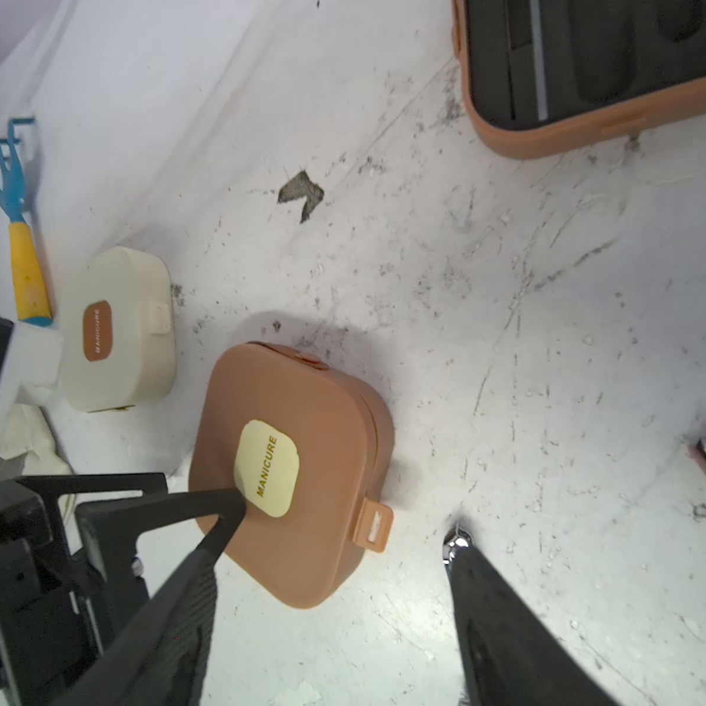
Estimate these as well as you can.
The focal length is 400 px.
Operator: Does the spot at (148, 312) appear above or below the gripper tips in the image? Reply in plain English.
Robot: In the image, the spot at (148, 312) is above the gripper tips.
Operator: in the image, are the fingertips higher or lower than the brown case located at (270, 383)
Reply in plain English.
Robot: The fingertips are lower in the image.
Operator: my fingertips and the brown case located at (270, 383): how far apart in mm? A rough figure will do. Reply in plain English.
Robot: The gap is 118 mm.
